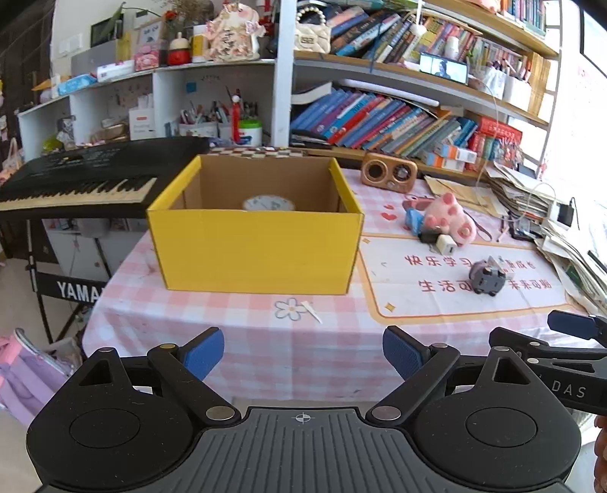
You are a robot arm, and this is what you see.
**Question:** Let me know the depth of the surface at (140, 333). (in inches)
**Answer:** 12.9

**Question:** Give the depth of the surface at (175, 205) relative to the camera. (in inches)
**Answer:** 13.5

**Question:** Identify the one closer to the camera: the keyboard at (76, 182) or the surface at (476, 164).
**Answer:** keyboard at (76, 182)

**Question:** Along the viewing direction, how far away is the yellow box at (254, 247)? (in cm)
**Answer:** 30.5

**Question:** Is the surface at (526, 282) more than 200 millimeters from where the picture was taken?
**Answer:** Yep.

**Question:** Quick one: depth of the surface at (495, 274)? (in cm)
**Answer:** 36.0

